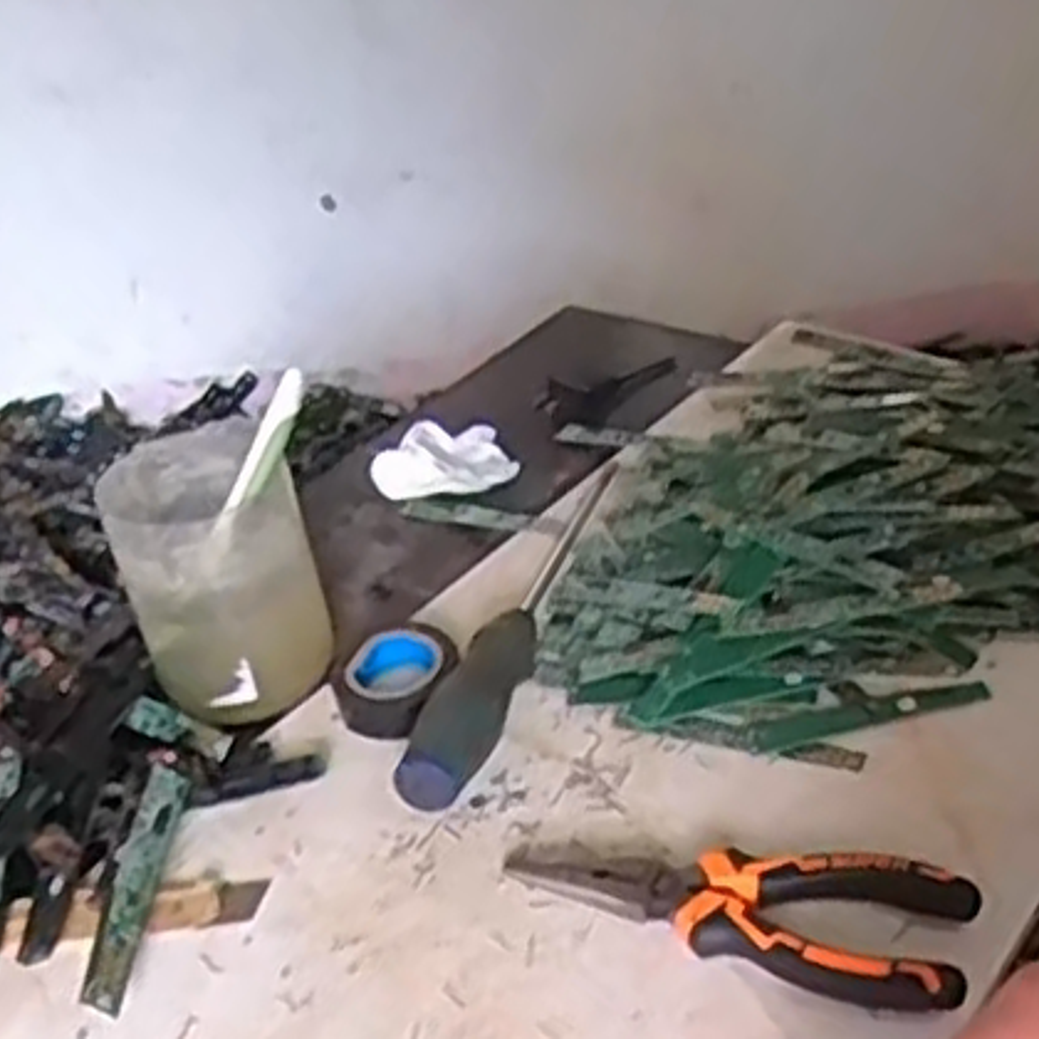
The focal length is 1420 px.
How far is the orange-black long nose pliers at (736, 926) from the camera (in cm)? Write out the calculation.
Edges: (520, 847), (973, 920)
True size across the view ≈ 15.7 cm
Apparent size = sqrt((973 - 520)^2 + (920 - 847)^2) = 459 px
Depth = focal length * true size / apparent size = 1420 * 15.7 / 459 = 48.6 cm
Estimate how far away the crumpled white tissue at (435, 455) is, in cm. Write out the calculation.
Edges: (369, 474), (518, 460)
True size across the view ≈ 8.0 cm
Apparent size = sqrt((518 - 369)^2 + (474 - 460)^2) = 150 px
Depth = focal length * true size / apparent size = 1420 * 8.0 / 150 = 75.7 cm
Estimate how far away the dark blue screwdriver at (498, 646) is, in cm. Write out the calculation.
Edges: (612, 462), (435, 813)
True size across the view ≈ 17.1 cm
Apparent size = sqrt((612 - 435)^2 + (813 - 462)^2) = 393 px
Depth = focal length * true size / apparent size = 1420 * 17.1 / 393 = 61.8 cm
